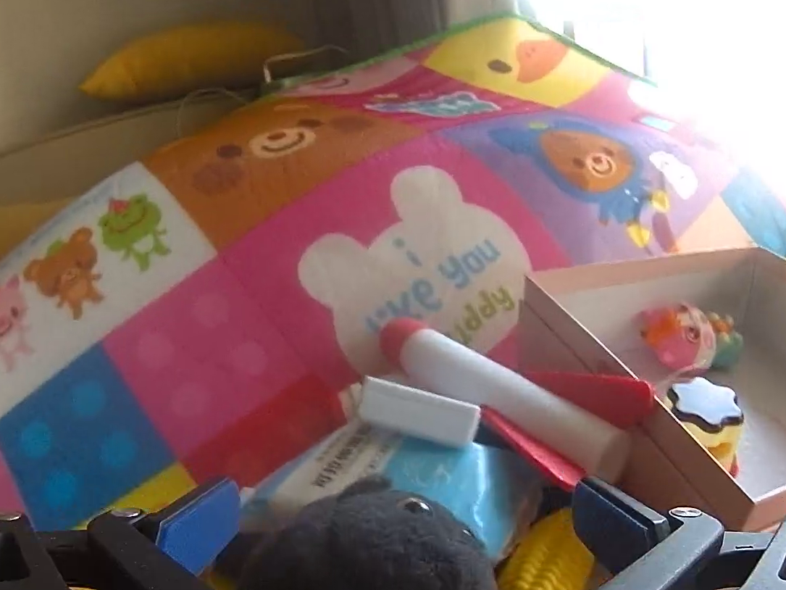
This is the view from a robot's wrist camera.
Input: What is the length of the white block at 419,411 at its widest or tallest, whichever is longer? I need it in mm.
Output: Taking its longest dimension, the white block at 419,411 measures about 47 mm.
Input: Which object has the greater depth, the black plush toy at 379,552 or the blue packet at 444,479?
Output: Of the black plush toy at 379,552 and the blue packet at 444,479, the one farther from the camera is the blue packet.
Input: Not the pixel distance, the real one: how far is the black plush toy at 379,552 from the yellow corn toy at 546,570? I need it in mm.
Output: Taking depth into account, the black plush toy at 379,552 and the yellow corn toy at 546,570 are 79 mm apart.
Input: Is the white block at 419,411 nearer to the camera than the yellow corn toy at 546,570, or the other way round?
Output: Measured from the camera, the closer of the yellow corn toy at 546,570 and the white block at 419,411 is the yellow corn toy.
